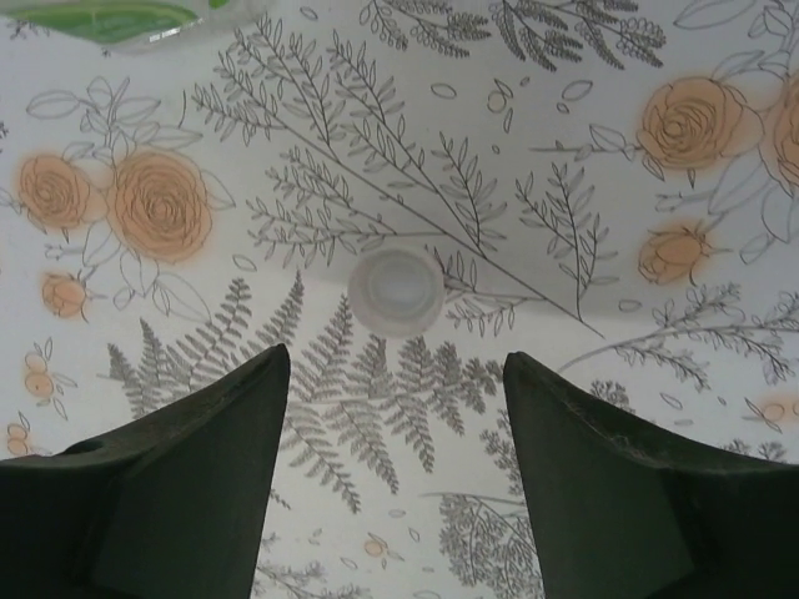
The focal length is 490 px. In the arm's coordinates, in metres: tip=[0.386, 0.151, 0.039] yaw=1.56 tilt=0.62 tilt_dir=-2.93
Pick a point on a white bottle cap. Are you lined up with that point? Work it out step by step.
White bottle cap: at (395, 290)
Going straight down, the gripper lands at: (408, 332)
Gap right in the image ≈ -0.005 m
Gap up in the image ≈ 0.016 m
Image right, in the arm's axes = (cos(yaw), sin(yaw)) = (cos(1.56), sin(1.56)) = (0.011, 1.000)
Image up, in the arm's axes = (-sin(yaw), cos(yaw)) = (-1.000, 0.011)
Move = gap right · image right + gap up · image up = -0.005 · (0.011, 1.000) + 0.016 · (-1.000, 0.011) = (-0.016, -0.005) m
New position = tip + move = (0.386, 0.151) + (-0.016, -0.005) = (0.370, 0.146) m
Length of the move = √((-0.016)² + (-0.005)²) = 0.017 m
Lined up (within 0.02 m)? 0.017 < 0.02, so yes
